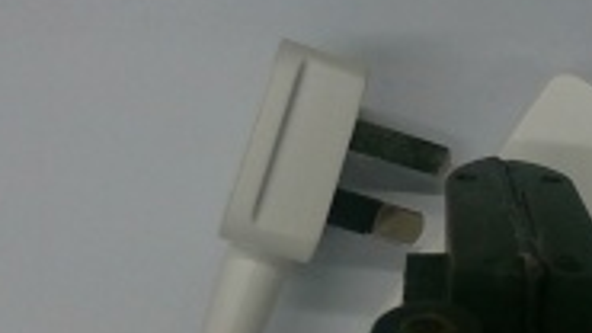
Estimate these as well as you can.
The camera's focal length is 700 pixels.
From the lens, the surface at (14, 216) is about 0.17 meters away.
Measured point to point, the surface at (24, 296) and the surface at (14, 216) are 0.02 meters apart.
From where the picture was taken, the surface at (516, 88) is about 0.14 meters away.
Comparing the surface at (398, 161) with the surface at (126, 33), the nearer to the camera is the surface at (398, 161).
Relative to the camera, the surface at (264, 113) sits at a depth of 0.12 meters.
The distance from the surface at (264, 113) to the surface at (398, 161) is 0.03 meters.
